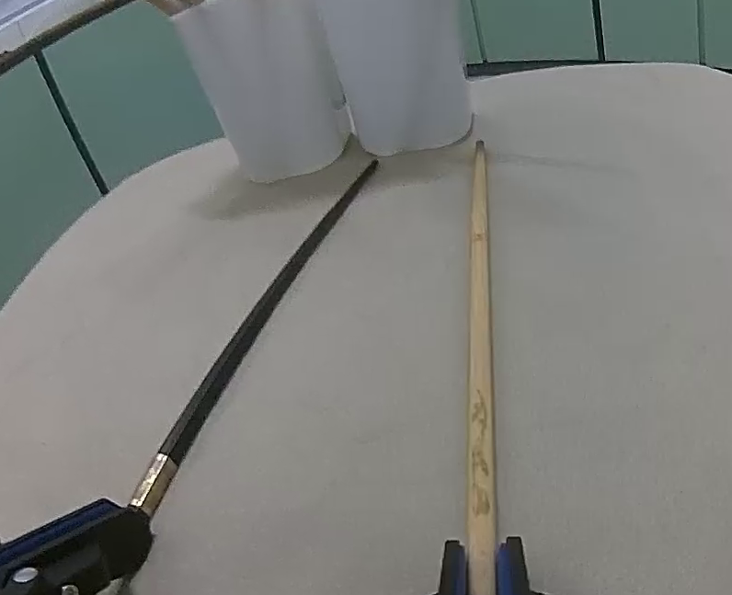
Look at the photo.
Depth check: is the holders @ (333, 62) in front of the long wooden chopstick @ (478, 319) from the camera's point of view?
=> no
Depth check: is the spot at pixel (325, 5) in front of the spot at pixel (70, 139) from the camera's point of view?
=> yes
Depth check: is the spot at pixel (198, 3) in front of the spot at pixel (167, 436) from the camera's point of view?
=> no
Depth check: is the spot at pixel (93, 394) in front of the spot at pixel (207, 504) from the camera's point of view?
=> no
